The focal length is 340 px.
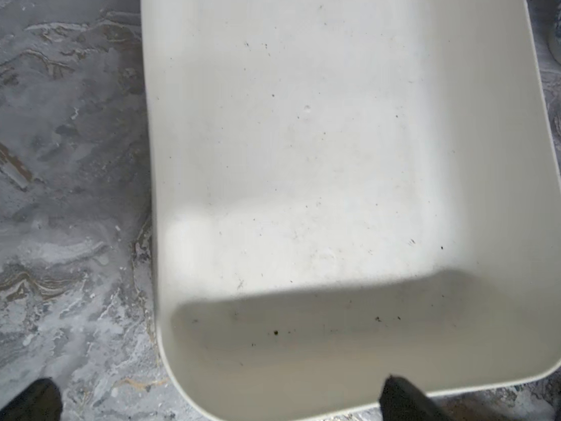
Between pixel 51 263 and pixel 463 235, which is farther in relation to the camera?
pixel 463 235

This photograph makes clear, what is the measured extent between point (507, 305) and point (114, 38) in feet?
1.117

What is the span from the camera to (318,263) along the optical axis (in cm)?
26.7

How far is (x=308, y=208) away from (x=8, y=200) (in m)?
0.213

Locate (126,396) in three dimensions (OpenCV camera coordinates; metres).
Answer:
(-0.102, 0.114, 0.210)

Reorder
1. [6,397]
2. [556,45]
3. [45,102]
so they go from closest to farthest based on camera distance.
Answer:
[6,397], [45,102], [556,45]

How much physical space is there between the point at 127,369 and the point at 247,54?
236mm

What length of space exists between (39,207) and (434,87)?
33.4 cm

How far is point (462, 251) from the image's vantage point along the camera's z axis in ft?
1.012

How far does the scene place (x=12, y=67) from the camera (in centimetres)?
21.2

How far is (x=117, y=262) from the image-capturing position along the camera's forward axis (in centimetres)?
21.8

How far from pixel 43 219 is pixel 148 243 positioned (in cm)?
7.2

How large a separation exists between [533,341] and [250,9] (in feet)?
0.976

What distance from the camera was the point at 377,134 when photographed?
0.988 ft

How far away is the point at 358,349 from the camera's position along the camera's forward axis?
26.7cm

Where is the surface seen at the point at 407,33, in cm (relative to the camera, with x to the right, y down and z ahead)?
(11.0, -14.9, 32.8)

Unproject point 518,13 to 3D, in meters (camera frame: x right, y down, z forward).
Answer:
(0.160, -0.127, 0.265)

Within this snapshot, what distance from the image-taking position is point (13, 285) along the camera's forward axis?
195mm

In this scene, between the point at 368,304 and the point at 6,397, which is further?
the point at 368,304

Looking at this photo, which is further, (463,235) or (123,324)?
(463,235)

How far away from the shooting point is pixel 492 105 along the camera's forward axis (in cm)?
28.5

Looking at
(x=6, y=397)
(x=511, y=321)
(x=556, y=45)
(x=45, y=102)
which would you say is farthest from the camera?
(x=556, y=45)

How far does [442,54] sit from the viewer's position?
1.049 ft
